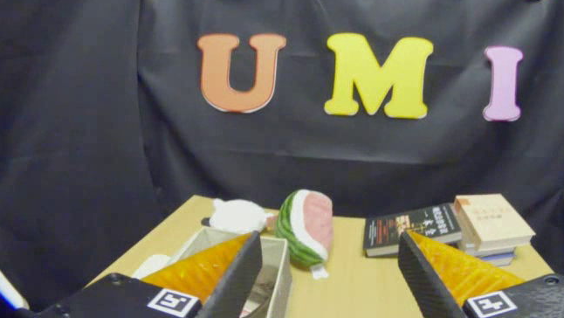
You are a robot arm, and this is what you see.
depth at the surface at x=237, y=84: 96.6 cm.
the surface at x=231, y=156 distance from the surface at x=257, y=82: 33.0 cm.
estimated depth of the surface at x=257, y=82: 94.6 cm.
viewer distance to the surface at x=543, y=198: 77.8 cm.
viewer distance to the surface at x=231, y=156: 105.7 cm.
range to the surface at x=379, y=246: 66.1 cm.
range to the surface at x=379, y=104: 87.0 cm.
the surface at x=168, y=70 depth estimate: 97.9 cm.
